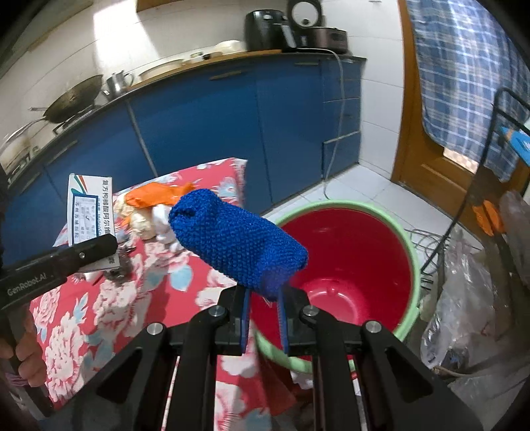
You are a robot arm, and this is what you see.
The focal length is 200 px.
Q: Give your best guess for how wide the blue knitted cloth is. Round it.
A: approx. 3 centimeters
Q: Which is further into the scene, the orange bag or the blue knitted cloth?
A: the orange bag
